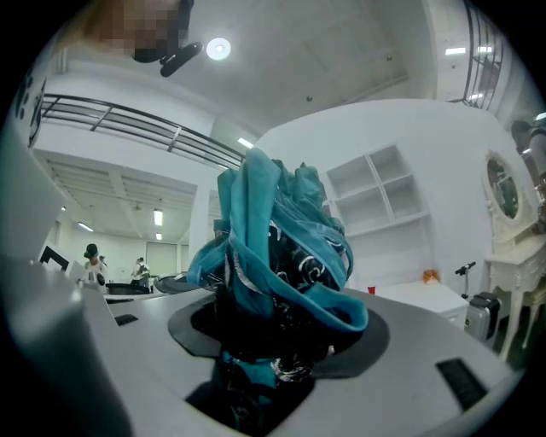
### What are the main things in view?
Teal and black cloth, table, wall shelves, mirror, white dressing table, suitcase, railing, ceiling lights

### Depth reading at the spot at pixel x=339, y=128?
1472mm

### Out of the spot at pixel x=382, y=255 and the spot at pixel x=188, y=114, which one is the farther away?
the spot at pixel x=188, y=114

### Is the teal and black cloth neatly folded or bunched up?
The cloth is bunched up in a heap.

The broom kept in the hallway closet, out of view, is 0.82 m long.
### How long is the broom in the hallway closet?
0.82 m

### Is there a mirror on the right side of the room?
Yes, there is.

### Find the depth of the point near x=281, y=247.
75mm

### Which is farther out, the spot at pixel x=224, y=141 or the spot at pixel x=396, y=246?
the spot at pixel x=224, y=141

